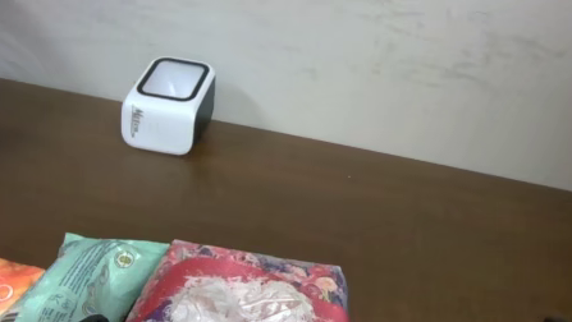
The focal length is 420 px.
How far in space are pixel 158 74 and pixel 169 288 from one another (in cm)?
37.3

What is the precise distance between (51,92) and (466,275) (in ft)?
2.098

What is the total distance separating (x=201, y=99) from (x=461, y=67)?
0.345 meters

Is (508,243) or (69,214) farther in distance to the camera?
(508,243)

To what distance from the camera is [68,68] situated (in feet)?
2.196

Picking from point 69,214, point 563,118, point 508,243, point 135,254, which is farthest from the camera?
point 563,118

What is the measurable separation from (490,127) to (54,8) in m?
0.649

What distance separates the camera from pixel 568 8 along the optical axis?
0.499m

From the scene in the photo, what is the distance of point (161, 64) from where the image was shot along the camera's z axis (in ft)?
1.882

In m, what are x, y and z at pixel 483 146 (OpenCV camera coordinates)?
(0.290, -0.022, 0.591)

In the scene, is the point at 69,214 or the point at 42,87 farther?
the point at 42,87

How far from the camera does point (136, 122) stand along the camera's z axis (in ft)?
1.705

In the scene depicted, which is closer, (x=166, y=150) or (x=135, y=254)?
(x=135, y=254)

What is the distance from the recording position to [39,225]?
38.4cm

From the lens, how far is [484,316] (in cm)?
33.6

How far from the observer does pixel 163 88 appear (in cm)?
53.8

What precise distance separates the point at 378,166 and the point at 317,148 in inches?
3.57

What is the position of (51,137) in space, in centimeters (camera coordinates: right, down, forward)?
(-28.9, -2.8, 53.9)

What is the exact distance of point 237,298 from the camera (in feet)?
0.805

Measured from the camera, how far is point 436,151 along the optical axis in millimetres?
606

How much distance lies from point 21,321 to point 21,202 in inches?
7.95

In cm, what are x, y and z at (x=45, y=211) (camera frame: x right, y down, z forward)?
(-22.4, 4.8, 40.2)

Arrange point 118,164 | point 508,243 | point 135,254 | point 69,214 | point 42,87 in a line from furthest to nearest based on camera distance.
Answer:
point 42,87 → point 118,164 → point 508,243 → point 69,214 → point 135,254
